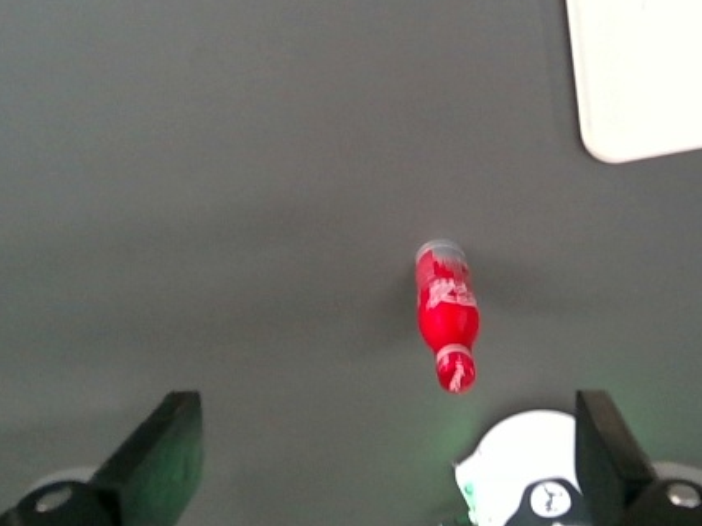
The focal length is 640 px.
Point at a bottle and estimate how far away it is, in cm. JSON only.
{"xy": [449, 316], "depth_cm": 50.5}
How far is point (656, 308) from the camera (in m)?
0.66
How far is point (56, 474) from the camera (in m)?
0.70
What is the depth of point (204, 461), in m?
0.70
